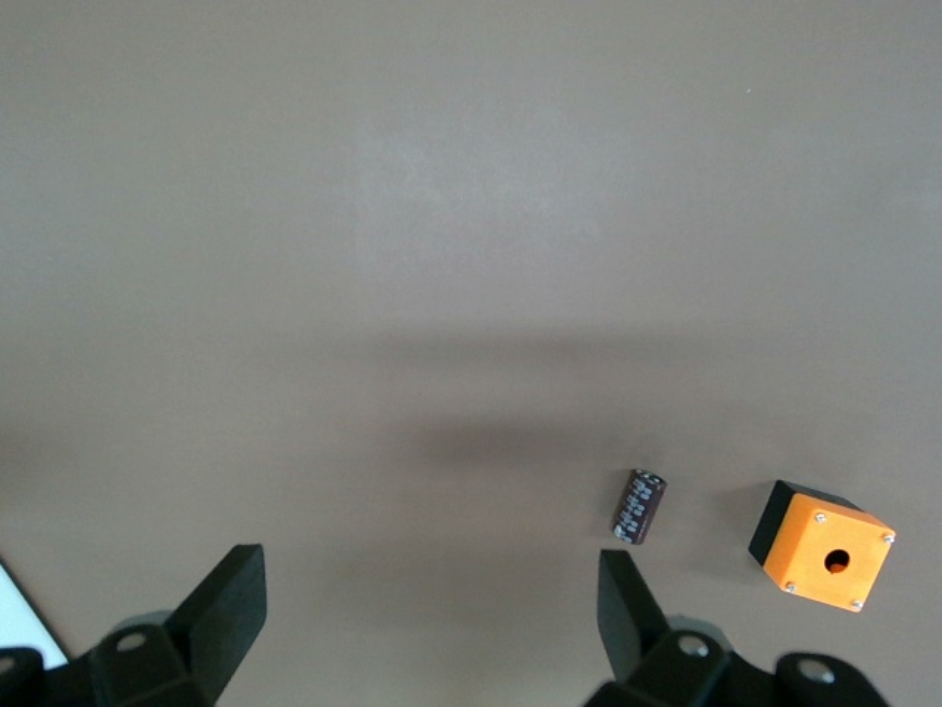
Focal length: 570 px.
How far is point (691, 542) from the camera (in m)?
0.534
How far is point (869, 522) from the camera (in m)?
0.464
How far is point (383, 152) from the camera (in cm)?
48.2
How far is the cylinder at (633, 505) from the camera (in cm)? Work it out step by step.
True span ≈ 3.4 cm
Edge pixels: (618, 499), (653, 513)
Span in pixels = √((653 − 618)² + (513 − 499)²) = 38 px
Distance from the camera = focal length × true span ÷ span in pixels = 570 × 3.4 ÷ 38 = 51.0 cm
